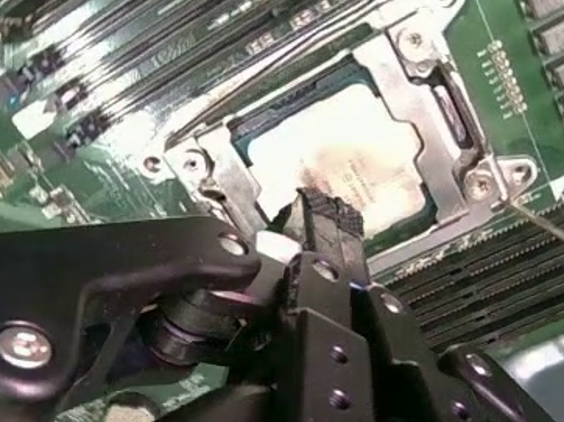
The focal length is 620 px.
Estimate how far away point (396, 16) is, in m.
0.160
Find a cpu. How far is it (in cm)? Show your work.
Pixel: (380, 150)
Endpoints: (265, 210), (417, 134)
Span in the image = √((417 − 265)² + (210 − 134)²) = 170 px
Real span ≈ 4.8 cm
Distance = focal length × real span / span in the image = 620 × 4.8 / 170 = 17.5 cm
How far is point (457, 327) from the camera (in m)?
0.207
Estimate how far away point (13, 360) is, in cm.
6.6
